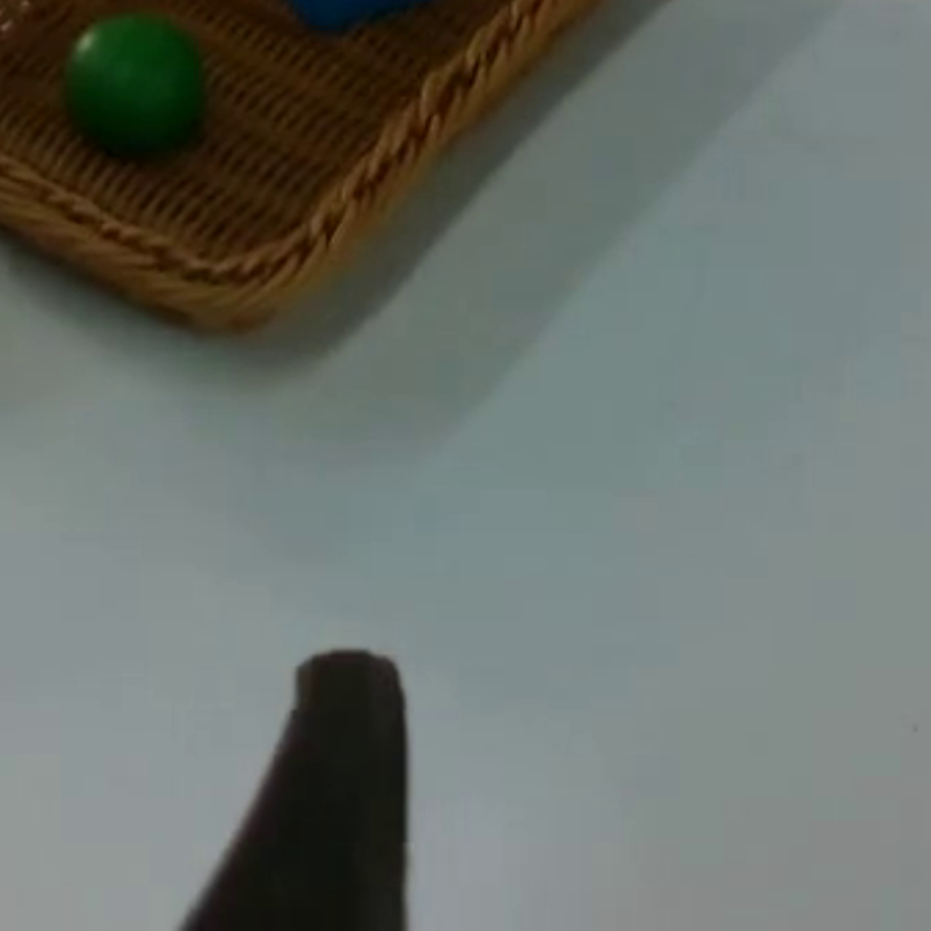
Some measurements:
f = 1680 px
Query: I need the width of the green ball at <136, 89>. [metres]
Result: 0.042 m
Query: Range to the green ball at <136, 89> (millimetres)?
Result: 517 mm
